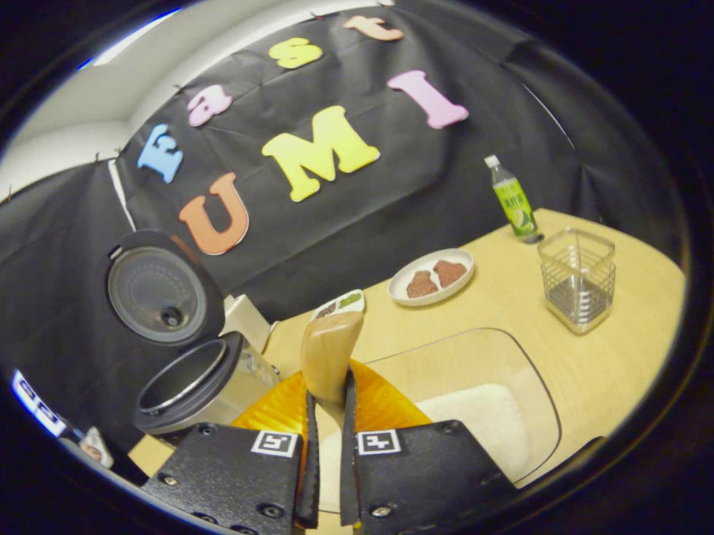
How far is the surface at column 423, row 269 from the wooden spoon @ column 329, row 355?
21.4 inches
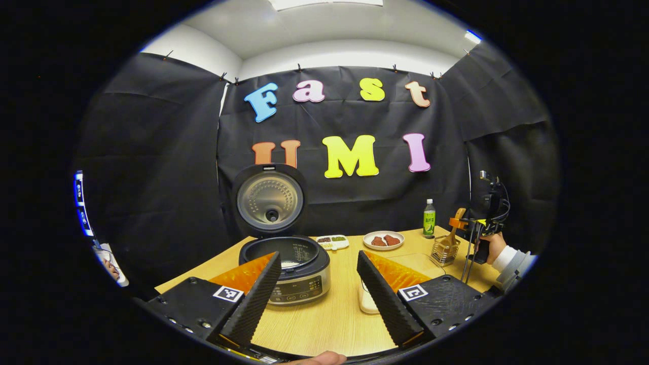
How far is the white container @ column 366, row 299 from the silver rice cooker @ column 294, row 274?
7.5 inches
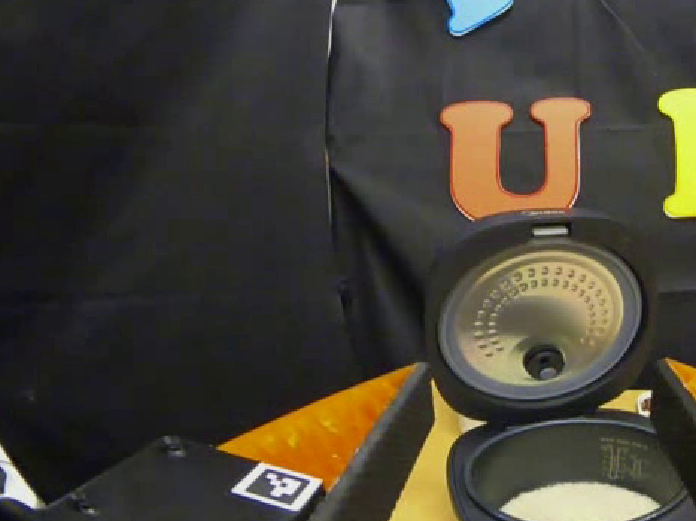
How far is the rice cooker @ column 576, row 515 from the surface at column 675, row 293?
25.0 inches
